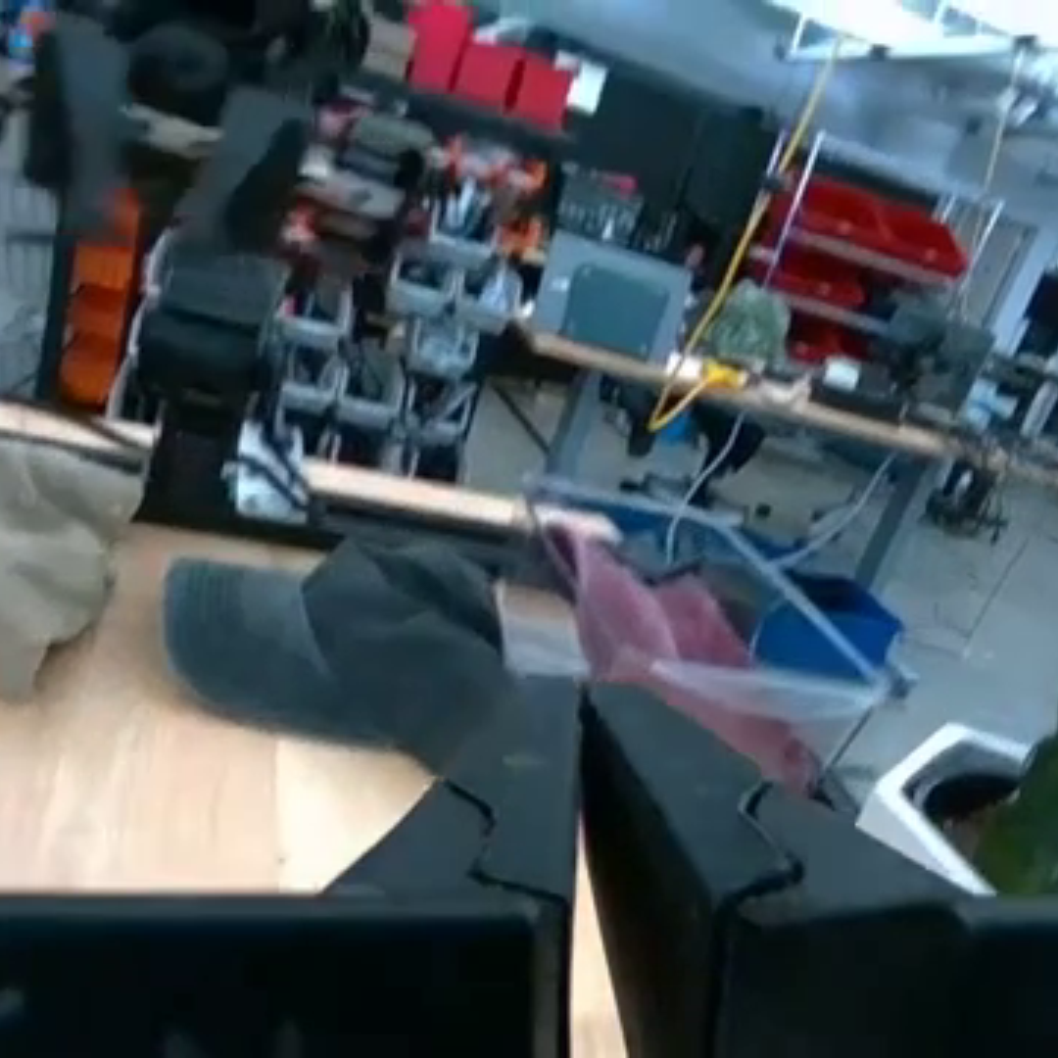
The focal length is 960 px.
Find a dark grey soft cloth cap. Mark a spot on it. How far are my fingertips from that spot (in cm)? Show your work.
Where the fingertips would meet: pixel (578, 703), depth ≈ 10.9 cm
Dark grey soft cloth cap: pixel (365, 630), depth ≈ 48.2 cm
Ahead = object depth - fingertip depth = 48.2 - 10.9 = 37.3 cm
Right of the fingertips ≈ -7.1 cm
Down from the fingertips ≈ 2.6 cm
Total distance = sqrt(ahead^2 + right^2 + down^2) = sqrt(37.3^2 + (-7.1)^2 + 2.6^2) = 38.1 cm
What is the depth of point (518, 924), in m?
0.04
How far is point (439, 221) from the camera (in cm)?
217.0
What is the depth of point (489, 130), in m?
2.11
